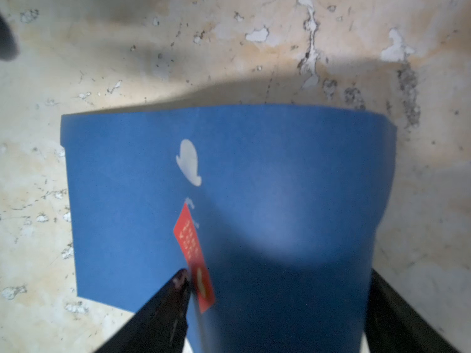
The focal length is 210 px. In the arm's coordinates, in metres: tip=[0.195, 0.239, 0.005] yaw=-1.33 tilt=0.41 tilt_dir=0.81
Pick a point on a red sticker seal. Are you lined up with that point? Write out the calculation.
Red sticker seal: at (194, 253)
Going straight down, the gripper lands at: (270, 274)
Offset right in the picture ≈ -0.025 m
Offset up in the picture ≈ 0.020 m
Picture right, in the arm's axes = (cos(yaw), sin(yaw)) = (cos(-1.33), sin(-1.33)) = (0.238, -0.971)
Picture up, in the arm's axes = (-sin(yaw), cos(yaw)) = (0.971, 0.238)
Move = offset right × picture right + offset up × picture up = -0.025 × (0.238, -0.971) + 0.020 × (0.971, 0.238) = (0.013, 0.029) m
Target = tip + move = (0.195, 0.239) + (0.013, 0.029) = (0.208, 0.268) m
Length of the move = √(0.013² + 0.029²) = 0.032 m
Lined up (within 0.02 m)? 0.032 ≥ 0.02, so no
